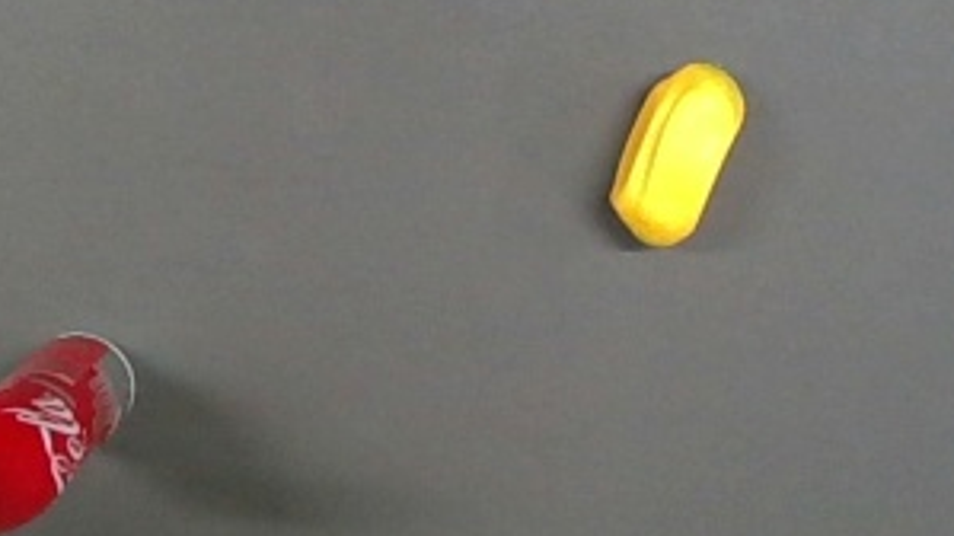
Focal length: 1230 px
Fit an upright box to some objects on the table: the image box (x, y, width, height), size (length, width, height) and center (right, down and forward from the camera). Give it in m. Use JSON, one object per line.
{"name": "yellow toy", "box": [609, 64, 138, 182], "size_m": [0.081, 0.041, 0.046], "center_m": [0.087, -0.054, 0.560]}

